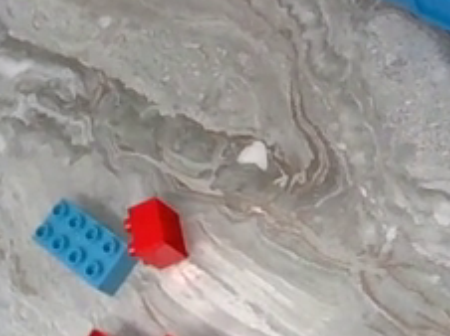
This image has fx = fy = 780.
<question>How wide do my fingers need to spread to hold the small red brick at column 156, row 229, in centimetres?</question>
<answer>Around 3.3 centimetres.</answer>
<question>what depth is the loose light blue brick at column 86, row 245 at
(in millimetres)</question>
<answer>Around 474 millimetres.</answer>
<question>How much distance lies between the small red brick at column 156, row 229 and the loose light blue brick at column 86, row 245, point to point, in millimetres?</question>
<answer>Around 54 millimetres.</answer>
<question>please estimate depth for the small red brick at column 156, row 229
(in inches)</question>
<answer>Around 17.8 inches.</answer>
